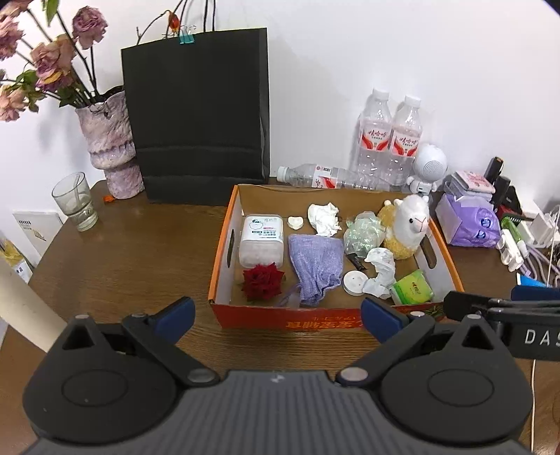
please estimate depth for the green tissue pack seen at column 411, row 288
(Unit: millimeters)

332

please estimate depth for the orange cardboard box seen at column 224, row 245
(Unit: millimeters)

335

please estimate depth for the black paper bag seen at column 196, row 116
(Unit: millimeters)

377

